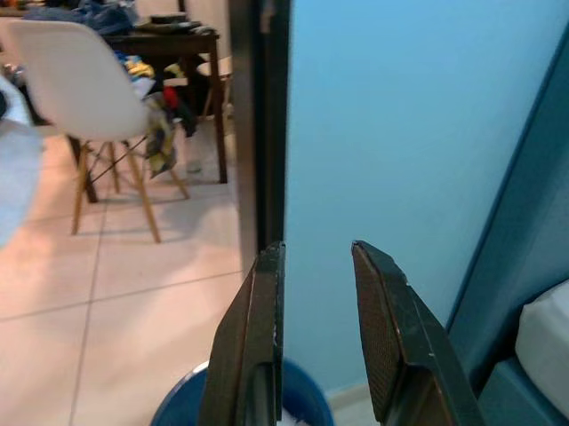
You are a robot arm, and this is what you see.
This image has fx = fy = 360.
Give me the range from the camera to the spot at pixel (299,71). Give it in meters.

0.420 m

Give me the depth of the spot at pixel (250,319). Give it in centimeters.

7.4 cm

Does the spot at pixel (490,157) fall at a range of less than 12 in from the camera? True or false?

False

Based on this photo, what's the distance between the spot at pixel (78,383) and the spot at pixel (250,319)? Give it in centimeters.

120.0 cm

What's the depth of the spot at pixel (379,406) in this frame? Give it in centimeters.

7.8 cm

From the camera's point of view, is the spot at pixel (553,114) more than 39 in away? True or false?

False

